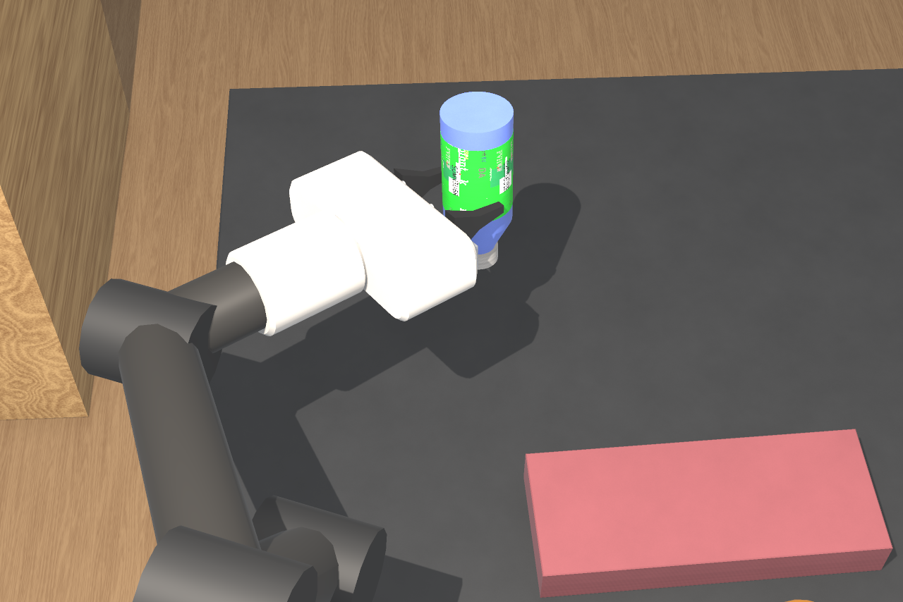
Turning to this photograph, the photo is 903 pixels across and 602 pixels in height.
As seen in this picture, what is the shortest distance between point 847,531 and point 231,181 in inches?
24.26

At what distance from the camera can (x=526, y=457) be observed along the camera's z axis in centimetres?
104.7

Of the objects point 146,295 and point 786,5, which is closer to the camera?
point 146,295

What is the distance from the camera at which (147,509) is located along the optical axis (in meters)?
1.895

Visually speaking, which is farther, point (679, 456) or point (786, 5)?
point (786, 5)

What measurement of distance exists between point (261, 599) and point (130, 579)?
125.1cm

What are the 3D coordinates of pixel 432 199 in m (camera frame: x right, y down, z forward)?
(-0.017, -0.092, 1.253)

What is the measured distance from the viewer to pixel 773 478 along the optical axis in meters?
1.036

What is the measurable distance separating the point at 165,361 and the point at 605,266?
1.598 ft

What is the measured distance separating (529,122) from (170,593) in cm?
75.7

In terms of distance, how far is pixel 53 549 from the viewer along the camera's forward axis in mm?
1858

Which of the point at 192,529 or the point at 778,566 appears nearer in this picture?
the point at 192,529

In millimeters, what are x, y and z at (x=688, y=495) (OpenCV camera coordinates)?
(175, 144, 1027)

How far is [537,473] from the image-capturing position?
1039 millimetres

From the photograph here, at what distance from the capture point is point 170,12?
251.3 centimetres

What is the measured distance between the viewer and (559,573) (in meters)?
0.989

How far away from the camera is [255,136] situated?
1.301m
